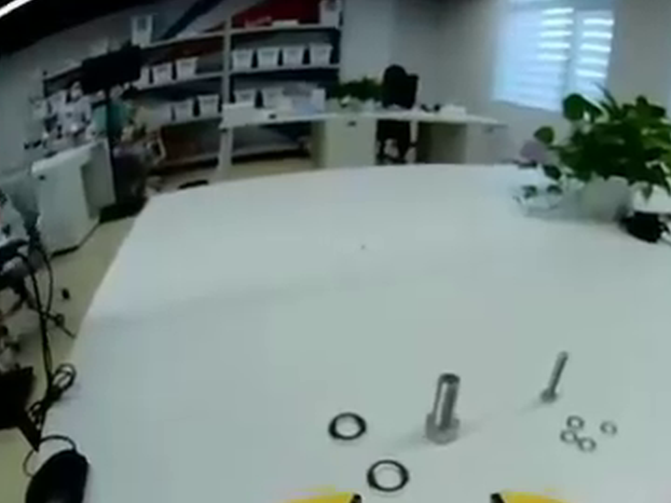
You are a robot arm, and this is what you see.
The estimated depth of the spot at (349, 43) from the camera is 4.90 metres.
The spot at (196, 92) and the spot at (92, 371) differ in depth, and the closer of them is the spot at (92, 371).
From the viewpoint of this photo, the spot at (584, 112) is 0.84 metres away.
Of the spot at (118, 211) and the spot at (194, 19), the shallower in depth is the spot at (118, 211).
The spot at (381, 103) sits 3.47 metres from the camera.
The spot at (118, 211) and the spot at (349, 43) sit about 3.53 metres from each other.
